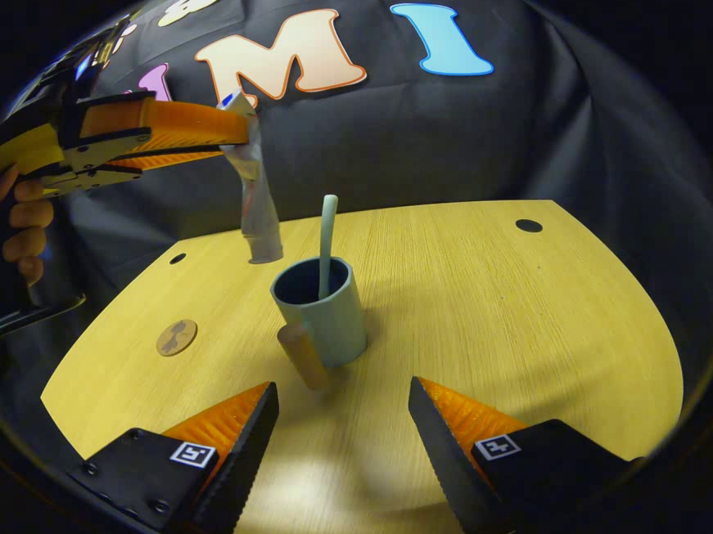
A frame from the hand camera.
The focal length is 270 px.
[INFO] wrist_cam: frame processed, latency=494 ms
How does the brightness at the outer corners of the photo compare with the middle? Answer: The outer corners are much darker than the middle.
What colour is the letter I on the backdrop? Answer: Blue
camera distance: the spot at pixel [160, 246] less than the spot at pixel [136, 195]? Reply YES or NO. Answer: NO
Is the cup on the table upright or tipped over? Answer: upright
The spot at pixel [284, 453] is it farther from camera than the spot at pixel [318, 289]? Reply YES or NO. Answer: NO
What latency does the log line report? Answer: The log line reports a latency of 494 ms.
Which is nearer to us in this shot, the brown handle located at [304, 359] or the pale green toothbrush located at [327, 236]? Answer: The brown handle
